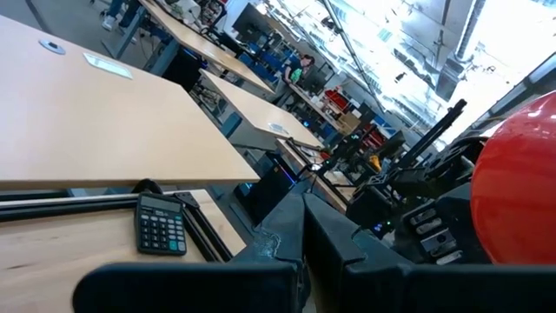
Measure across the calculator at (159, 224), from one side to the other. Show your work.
Real size: about 11.6 cm
Edges: (135, 224), (182, 224)
Size in the image = 182 - 135 = 47 px
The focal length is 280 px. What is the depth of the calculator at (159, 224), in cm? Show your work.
Distance = focal length * real size / size in the image = 280 * 11.6 / 47 = 69.1 cm
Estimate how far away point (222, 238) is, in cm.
82.0
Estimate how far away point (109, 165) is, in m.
0.716
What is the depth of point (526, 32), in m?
2.736
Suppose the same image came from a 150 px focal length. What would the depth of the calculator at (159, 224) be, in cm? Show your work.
Distance = focal length * real size / size in the image = 150 * 11.6 / 47 = 37.0 cm
